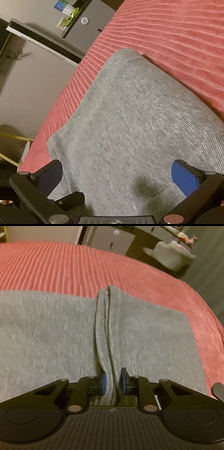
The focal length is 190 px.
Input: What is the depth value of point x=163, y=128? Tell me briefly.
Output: 154 mm, roughly.
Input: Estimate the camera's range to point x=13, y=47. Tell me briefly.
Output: Approximately 1690 mm.
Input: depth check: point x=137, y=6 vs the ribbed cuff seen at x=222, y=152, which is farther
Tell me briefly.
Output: It would be point x=137, y=6.
